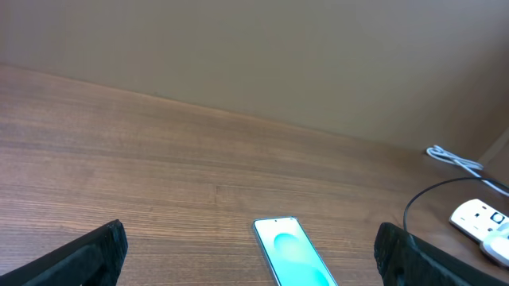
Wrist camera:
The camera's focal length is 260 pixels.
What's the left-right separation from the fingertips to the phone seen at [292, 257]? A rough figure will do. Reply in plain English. The lateral offset of the phone seen at [292, 257] from the gripper fingertips is 45 mm right.
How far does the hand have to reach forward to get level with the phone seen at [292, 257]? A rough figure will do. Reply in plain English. Measured along the approach axis, the fingertips are short of the phone seen at [292, 257] by 145 mm.
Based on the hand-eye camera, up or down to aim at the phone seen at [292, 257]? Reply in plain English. Seen from the hand camera, aiming at the phone seen at [292, 257] calls for a shift down.
